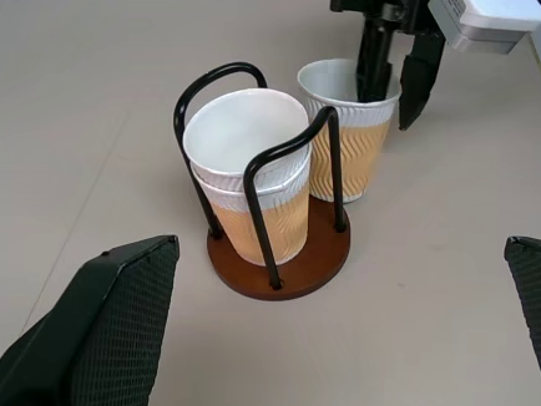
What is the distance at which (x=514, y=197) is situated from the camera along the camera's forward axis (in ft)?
1.151

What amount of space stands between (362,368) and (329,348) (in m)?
0.023

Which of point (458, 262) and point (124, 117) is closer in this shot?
point (458, 262)

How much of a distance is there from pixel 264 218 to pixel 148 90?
0.907 feet

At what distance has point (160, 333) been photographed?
0.093 m

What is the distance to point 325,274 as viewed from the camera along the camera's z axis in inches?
12.72

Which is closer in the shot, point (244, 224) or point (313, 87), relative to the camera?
point (244, 224)

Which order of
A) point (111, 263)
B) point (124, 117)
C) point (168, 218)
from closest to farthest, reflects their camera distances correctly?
point (111, 263) < point (168, 218) < point (124, 117)

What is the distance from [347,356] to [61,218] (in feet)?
0.837

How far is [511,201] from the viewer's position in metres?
0.349

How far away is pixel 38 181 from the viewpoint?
0.437 meters

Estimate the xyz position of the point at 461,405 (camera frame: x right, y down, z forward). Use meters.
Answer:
(0.106, 0.113, 0.265)

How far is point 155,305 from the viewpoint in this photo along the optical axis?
9.1 cm

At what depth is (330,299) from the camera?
320mm

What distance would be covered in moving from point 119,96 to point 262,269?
0.271 metres

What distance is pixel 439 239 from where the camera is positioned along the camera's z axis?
33.8 cm

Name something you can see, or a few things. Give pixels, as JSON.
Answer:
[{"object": "loose paper cup", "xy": [347, 143]}, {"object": "wire cup holder", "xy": [264, 181]}]

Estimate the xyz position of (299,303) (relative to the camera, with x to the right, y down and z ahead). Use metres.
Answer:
(0.019, 0.066, 0.322)
